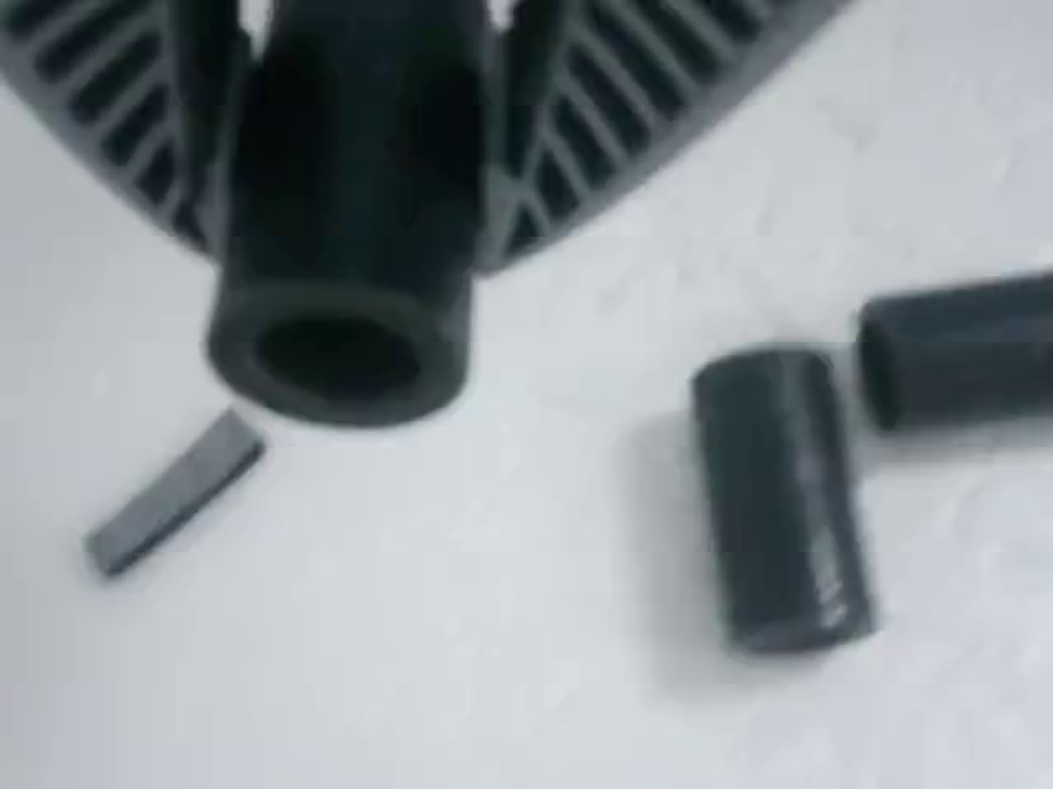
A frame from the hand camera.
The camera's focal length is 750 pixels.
Determine the physical width of the grey strip. Measure in mm.
14 millimetres
Which is the more distant of the held sleeve and the grey strip?
the grey strip
Using depth, how far is the grey strip seen at column 173, row 495 from the held sleeve seen at column 354, row 249? Measure in mm.
131 millimetres
